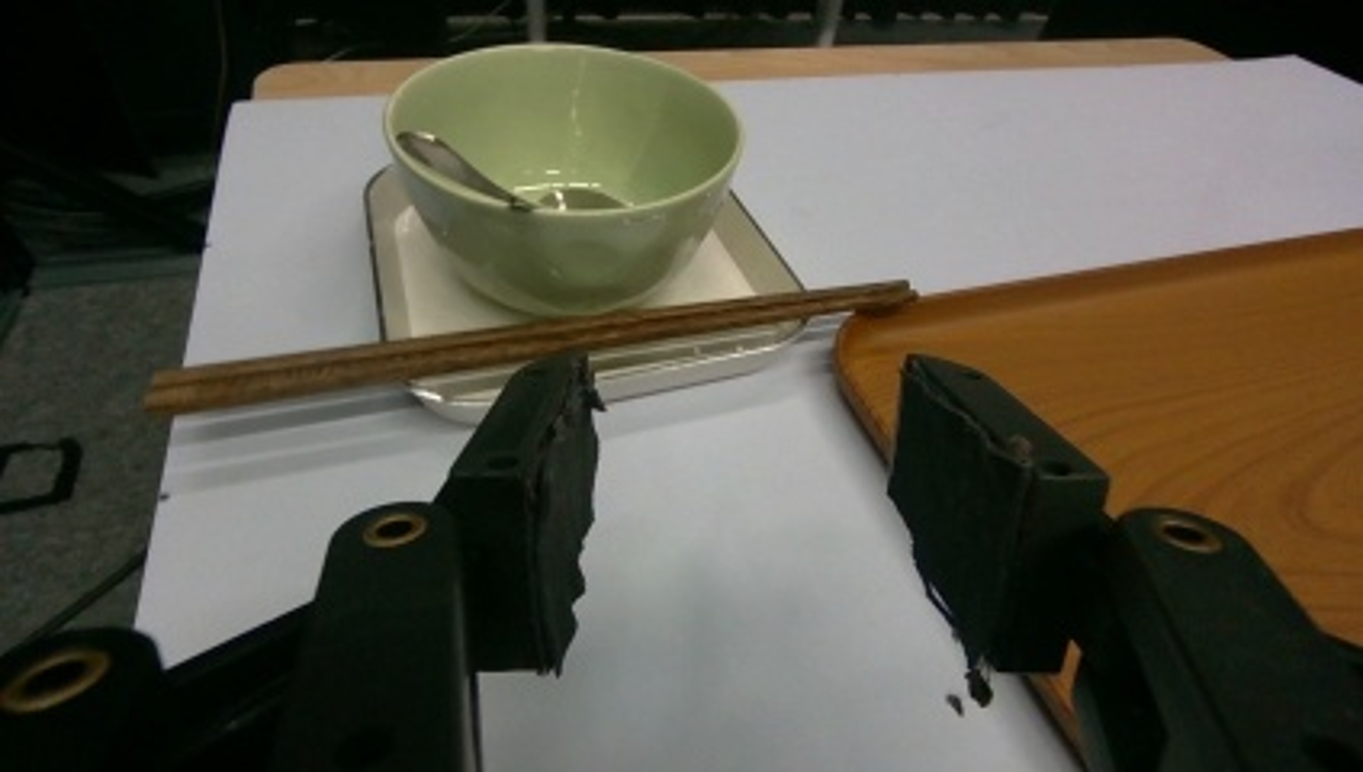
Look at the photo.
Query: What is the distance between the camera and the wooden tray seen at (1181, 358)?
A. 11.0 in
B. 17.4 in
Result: A.
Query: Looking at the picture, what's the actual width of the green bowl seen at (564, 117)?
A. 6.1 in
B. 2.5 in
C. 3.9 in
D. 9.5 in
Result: C.
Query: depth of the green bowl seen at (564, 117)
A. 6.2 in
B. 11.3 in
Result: B.
